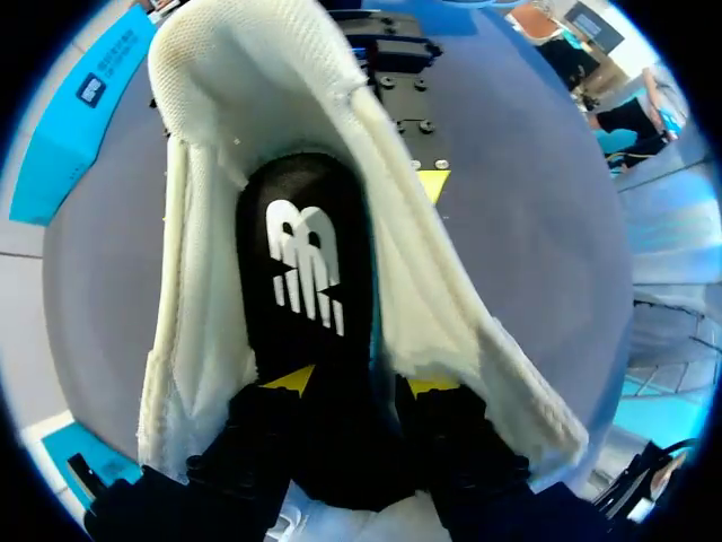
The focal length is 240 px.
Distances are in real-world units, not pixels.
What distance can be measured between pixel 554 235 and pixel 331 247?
0.17 meters

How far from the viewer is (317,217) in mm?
96

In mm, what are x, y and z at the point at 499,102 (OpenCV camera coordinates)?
(122, -152, 139)

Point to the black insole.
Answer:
[306, 272]

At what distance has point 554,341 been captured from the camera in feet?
0.44

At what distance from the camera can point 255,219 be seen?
96 mm

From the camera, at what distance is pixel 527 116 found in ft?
0.46

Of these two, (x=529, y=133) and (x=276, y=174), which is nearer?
(x=276, y=174)

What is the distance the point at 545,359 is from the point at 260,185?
21.7 cm

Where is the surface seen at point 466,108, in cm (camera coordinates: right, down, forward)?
(8.3, -13.0, 13.8)

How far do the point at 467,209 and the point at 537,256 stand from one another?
2.57 inches

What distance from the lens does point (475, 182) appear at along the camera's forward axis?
13.6 centimetres

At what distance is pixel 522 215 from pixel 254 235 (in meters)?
0.17

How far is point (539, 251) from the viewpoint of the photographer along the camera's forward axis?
135 mm

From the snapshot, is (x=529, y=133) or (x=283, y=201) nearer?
(x=283, y=201)

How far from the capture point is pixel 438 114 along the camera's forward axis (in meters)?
0.14

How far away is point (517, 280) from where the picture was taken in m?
0.13
